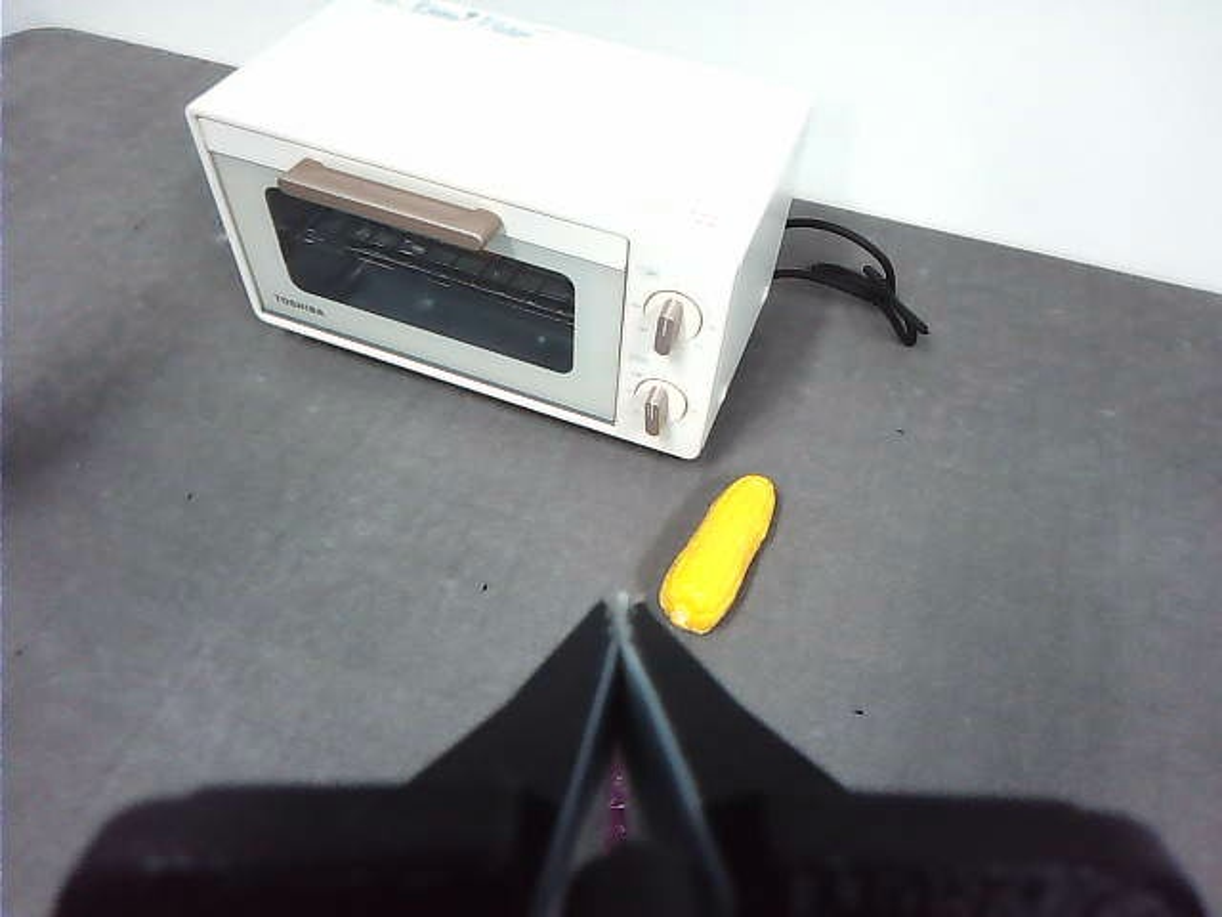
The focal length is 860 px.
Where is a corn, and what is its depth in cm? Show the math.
Pixel: (701, 583)
Opposite edges: (692, 537), (750, 566)
Size in the image = sqrt((750 - 692)**2 + (566 - 537)**2) = 65 px
Real size ~ 4.2 cm
Distance from the camera = focal length * real size / size in the image = 860 * 4.2 / 65 = 55.6 cm
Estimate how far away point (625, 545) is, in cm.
59.4
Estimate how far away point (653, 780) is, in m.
0.096
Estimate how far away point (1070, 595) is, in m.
0.598
